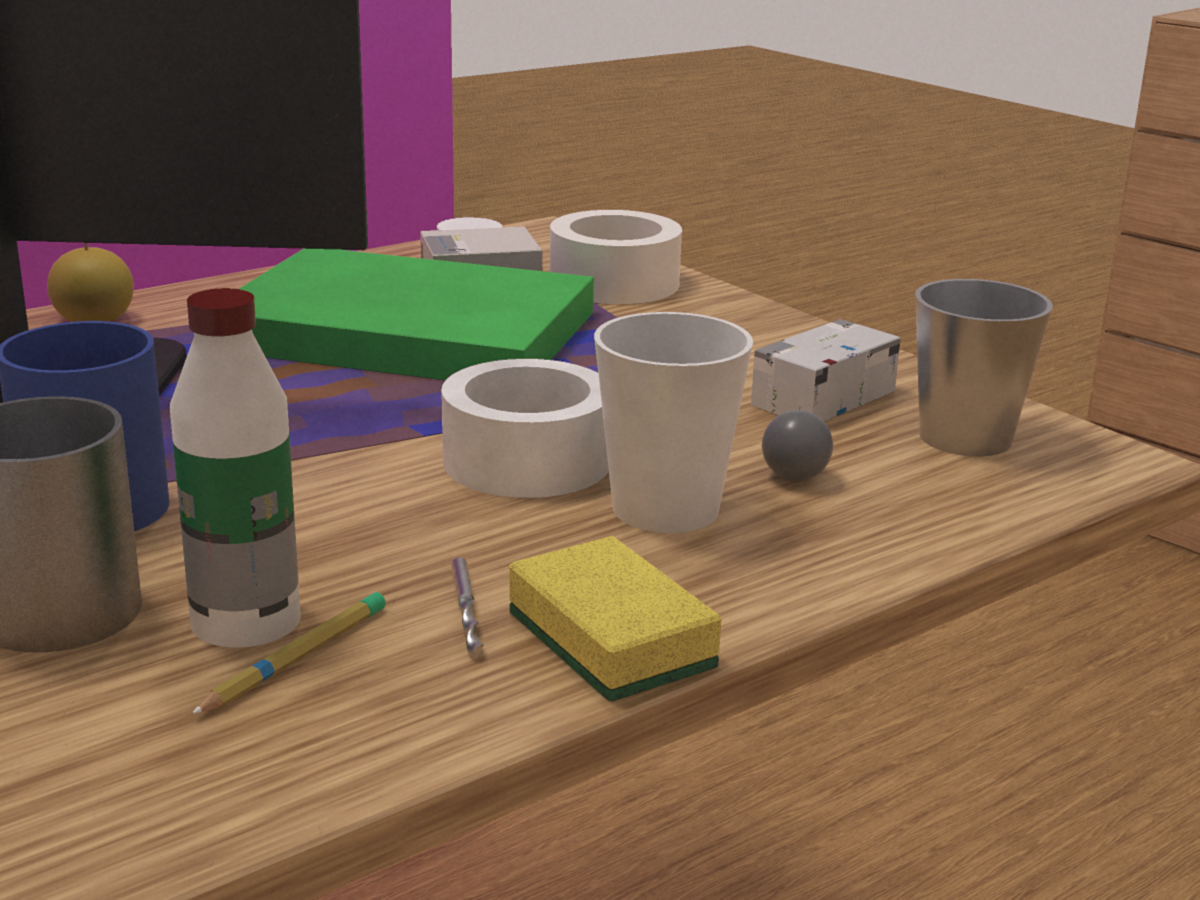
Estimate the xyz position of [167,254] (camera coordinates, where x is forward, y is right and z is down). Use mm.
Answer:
(1457, -407, -184)

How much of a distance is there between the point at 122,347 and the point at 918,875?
4.069ft

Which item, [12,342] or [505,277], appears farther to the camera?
[505,277]

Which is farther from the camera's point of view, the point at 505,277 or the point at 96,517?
the point at 505,277

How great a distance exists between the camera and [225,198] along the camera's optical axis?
0.978m

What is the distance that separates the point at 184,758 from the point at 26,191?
0.470 metres

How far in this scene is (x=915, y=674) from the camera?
218.6 centimetres

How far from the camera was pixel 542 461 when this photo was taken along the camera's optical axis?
2.949 ft

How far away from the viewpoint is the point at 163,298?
1224 mm

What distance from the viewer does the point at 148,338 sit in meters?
0.852

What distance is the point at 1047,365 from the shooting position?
10.981 feet

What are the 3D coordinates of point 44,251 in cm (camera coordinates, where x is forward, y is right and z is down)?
(138.5, -49.7, -17.8)

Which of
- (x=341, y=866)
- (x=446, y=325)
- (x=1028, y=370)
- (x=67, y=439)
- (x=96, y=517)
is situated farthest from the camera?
(x=446, y=325)

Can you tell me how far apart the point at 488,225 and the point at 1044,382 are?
215.5 cm

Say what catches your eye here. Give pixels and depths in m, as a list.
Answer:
- box (825,370): 1.005 m
- pencil (291,653): 0.729 m

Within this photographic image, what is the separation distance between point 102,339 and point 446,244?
44.5cm

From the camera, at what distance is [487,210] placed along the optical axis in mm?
4397

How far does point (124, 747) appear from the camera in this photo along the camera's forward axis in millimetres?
670
